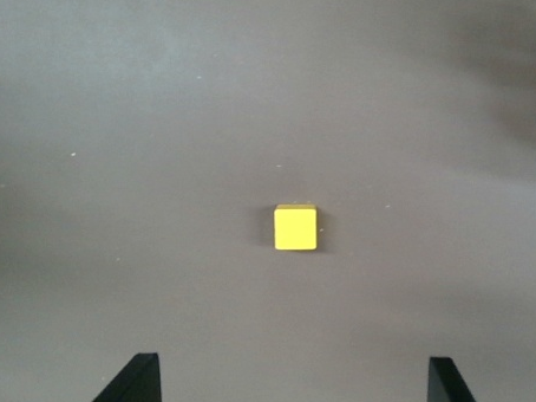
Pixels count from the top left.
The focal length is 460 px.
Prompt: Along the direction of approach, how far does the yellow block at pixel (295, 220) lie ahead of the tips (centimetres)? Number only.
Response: 39.1

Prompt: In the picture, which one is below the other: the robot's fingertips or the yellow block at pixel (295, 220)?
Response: the robot's fingertips

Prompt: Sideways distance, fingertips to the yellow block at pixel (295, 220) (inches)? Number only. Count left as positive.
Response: +1.0

